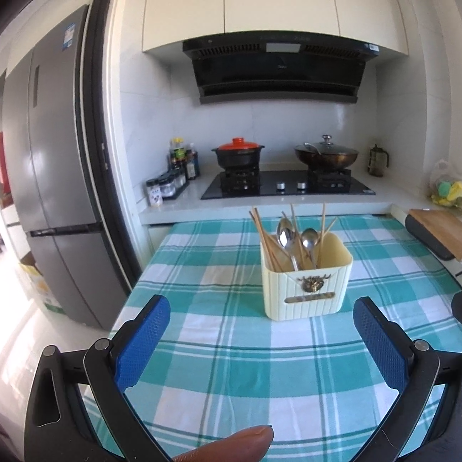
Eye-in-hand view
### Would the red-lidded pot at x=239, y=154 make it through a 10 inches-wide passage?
yes

